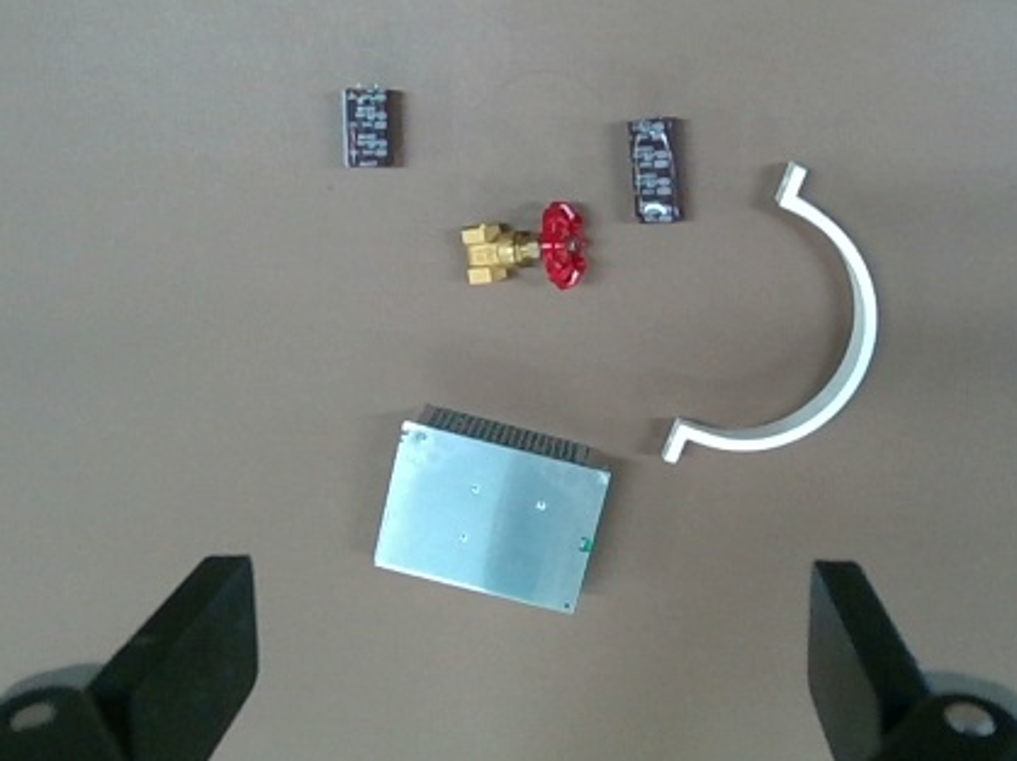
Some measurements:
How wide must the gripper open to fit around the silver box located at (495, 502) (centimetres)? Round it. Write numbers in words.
thirteen centimetres

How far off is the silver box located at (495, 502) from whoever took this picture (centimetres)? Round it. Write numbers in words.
fifty-eight centimetres

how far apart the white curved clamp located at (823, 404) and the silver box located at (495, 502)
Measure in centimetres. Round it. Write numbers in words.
twenty-one centimetres

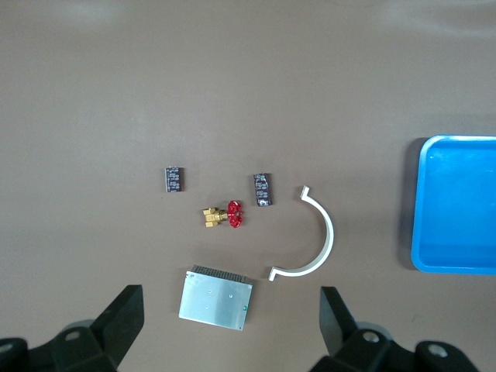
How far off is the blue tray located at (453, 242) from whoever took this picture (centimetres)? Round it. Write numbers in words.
sixty centimetres

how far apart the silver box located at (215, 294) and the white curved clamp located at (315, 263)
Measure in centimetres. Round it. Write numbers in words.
twenty centimetres

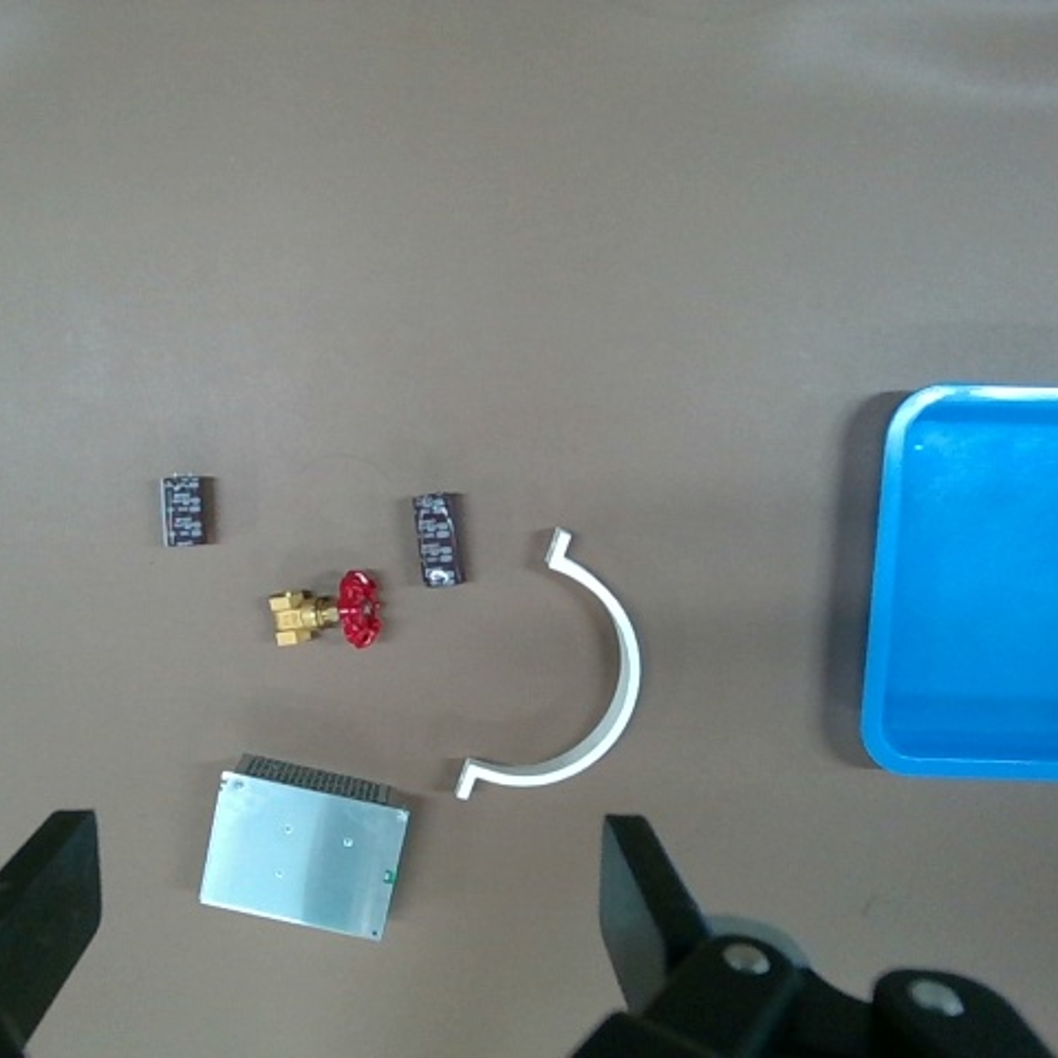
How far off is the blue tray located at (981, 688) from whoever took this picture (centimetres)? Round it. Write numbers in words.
sixty centimetres

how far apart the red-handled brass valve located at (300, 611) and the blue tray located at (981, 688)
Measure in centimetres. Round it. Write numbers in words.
forty-eight centimetres

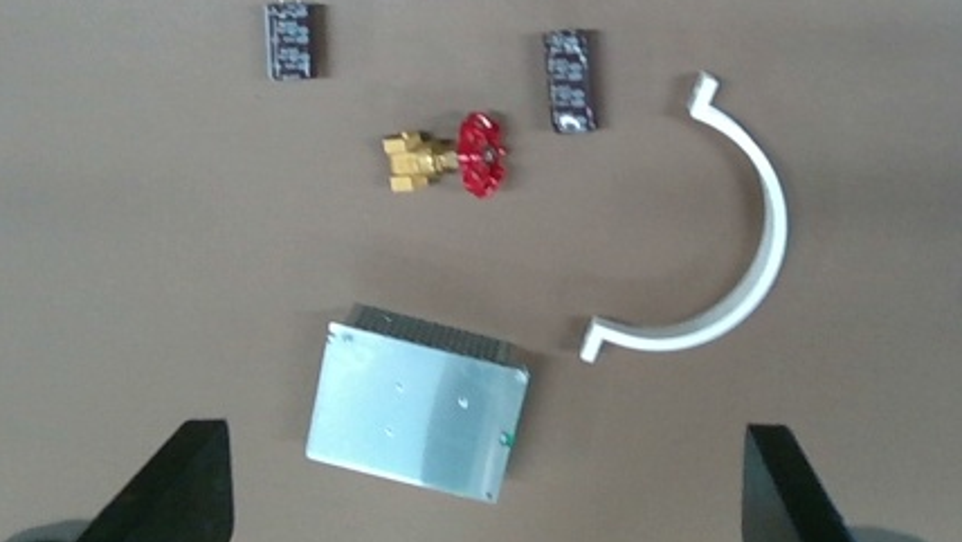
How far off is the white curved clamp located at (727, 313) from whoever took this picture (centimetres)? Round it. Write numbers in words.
fifty-five centimetres

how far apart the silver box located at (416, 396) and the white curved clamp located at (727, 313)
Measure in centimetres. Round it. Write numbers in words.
twenty centimetres

